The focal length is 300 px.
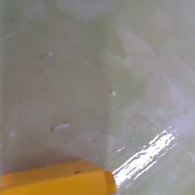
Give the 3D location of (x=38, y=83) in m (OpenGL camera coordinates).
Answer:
(-0.026, 0.006, -0.136)

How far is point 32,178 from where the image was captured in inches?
4.31

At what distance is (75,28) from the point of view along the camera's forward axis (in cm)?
14.3

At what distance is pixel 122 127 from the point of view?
145 mm

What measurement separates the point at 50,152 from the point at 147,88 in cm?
5.5

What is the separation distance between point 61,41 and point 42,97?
0.089 ft

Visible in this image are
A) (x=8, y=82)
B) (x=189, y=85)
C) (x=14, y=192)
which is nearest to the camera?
(x=14, y=192)

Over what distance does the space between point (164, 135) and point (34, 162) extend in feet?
0.208

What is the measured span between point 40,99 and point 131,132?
0.149ft

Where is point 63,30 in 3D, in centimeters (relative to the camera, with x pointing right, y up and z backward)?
(-1.6, 3.0, -14.1)

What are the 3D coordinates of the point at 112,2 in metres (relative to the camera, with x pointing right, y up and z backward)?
(0.006, 0.044, -0.149)

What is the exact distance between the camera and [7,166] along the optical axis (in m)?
0.128

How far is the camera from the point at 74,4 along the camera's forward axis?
0.473 ft

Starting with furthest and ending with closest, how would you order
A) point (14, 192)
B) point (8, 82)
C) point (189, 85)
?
point (189, 85)
point (8, 82)
point (14, 192)

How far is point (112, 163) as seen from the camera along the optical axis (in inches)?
5.58

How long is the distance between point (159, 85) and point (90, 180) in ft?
0.216

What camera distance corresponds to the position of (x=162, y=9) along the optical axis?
0.156m

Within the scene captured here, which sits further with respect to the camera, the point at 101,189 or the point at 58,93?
the point at 58,93

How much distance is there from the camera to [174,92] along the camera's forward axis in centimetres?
15.4

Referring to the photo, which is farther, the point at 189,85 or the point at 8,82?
the point at 189,85

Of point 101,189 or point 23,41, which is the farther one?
point 23,41

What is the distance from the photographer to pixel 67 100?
13.9 cm

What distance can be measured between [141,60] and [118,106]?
0.025 meters
